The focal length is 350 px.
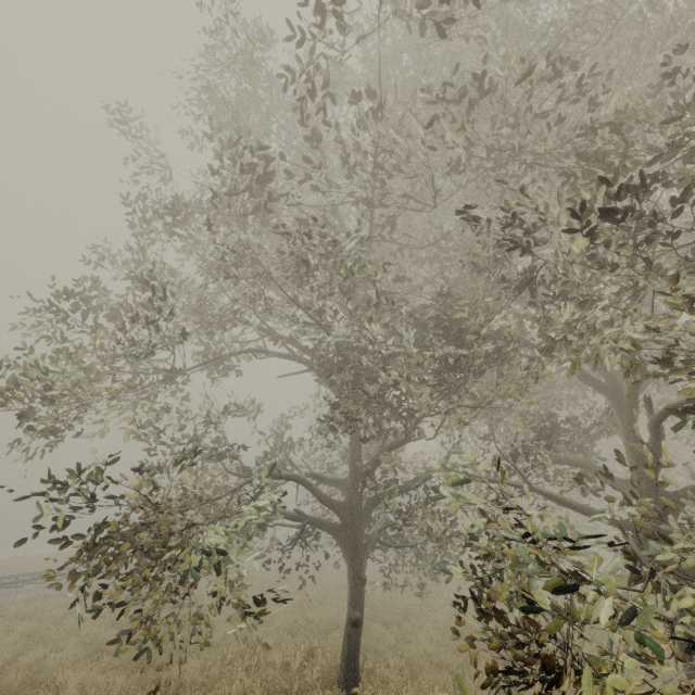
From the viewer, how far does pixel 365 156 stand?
20.8ft

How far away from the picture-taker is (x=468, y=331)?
6258 mm

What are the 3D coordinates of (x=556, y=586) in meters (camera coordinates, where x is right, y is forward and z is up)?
(1.60, 2.67, -1.84)

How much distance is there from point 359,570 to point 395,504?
5.45 feet

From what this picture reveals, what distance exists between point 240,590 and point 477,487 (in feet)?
20.2

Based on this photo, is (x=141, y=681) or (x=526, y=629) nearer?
(x=526, y=629)

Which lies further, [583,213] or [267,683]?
[267,683]

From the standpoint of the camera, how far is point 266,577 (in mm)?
21594

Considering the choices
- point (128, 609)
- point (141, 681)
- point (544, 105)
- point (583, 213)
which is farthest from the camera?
point (544, 105)

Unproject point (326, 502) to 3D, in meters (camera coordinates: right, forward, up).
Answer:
(-0.50, 8.18, -3.64)

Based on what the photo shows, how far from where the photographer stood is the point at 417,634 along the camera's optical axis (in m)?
10.9

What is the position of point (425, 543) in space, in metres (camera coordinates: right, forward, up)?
(2.37, 10.62, -5.99)

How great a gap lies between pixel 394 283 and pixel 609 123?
5888 millimetres

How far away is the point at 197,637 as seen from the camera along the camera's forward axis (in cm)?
972

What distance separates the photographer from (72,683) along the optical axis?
6.33m

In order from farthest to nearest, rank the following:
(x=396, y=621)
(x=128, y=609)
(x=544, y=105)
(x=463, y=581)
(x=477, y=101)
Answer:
(x=463, y=581) > (x=396, y=621) > (x=544, y=105) > (x=128, y=609) > (x=477, y=101)

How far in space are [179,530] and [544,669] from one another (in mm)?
5006

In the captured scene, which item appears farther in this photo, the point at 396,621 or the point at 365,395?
the point at 396,621

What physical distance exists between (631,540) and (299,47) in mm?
7501

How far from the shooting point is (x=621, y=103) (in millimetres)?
3574

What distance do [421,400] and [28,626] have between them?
13.3 meters

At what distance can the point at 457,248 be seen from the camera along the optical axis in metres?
9.59

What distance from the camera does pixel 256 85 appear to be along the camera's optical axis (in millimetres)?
8414
